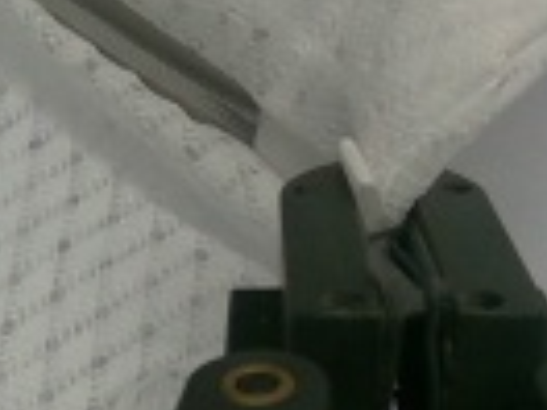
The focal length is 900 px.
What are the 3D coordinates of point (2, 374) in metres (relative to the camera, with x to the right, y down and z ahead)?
(-0.039, 0.024, 0.131)

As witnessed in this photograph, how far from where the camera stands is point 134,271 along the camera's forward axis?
142 mm

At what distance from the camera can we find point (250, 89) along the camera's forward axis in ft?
0.507

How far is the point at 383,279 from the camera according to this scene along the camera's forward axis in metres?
0.086

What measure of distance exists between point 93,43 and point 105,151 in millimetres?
23

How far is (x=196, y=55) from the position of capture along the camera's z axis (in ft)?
0.536

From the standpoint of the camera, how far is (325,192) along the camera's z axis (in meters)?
0.100

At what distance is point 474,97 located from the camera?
0.404ft

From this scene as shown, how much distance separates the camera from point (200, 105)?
159 millimetres

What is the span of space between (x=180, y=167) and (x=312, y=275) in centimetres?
7.0

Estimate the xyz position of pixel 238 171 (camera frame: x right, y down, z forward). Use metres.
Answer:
(-0.005, -0.005, 0.144)

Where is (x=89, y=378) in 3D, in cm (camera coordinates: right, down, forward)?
(-2.6, 2.5, 13.0)

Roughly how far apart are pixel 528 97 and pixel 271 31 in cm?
4.9

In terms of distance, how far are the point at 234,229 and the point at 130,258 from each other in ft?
0.056

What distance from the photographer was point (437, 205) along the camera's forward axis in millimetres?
98

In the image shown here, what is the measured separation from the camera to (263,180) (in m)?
0.142
